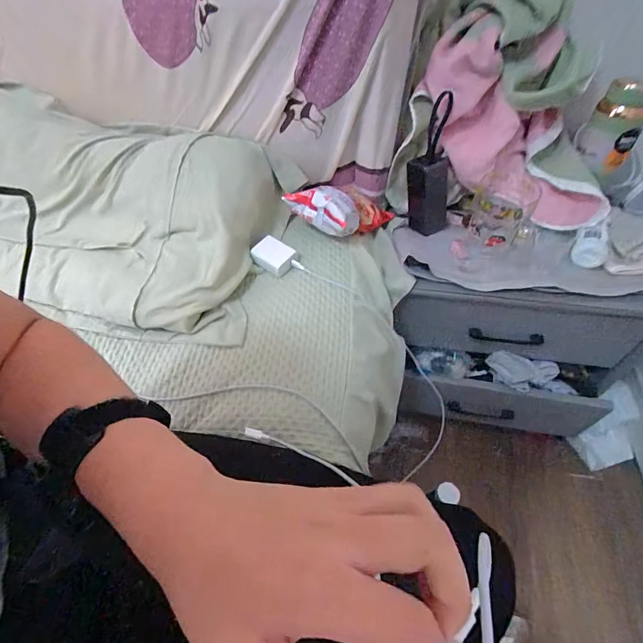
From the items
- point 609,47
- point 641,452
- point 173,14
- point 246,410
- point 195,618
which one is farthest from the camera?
point 641,452

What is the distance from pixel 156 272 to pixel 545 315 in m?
0.635

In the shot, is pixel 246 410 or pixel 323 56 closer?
pixel 246 410

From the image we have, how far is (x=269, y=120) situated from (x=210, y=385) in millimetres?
456

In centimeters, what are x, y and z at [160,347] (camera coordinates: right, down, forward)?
(-23.2, 3.7, 56.9)

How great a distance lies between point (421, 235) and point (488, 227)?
11.3 cm

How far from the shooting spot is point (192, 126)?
69.0cm

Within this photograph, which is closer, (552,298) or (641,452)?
(552,298)

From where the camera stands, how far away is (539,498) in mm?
925

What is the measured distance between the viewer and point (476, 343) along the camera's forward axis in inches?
29.82

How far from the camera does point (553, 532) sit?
35.17 inches

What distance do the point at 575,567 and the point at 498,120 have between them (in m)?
0.916

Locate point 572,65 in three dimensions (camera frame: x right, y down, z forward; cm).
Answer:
(40.4, -41.3, 63.6)

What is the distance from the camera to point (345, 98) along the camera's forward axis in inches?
25.43

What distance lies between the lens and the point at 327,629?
15.6 centimetres

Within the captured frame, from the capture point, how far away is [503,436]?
0.989m

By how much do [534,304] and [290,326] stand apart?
0.409 m

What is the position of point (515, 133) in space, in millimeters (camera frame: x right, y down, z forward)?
(335, -325, 684)

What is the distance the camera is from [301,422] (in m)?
0.508

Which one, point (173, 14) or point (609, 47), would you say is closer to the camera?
point (173, 14)

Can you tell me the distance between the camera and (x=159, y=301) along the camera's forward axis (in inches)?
22.46

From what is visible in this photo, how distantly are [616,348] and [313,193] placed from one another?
1.982 ft

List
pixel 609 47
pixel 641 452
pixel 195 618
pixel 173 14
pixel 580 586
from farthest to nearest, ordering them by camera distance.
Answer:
pixel 641 452, pixel 580 586, pixel 609 47, pixel 173 14, pixel 195 618
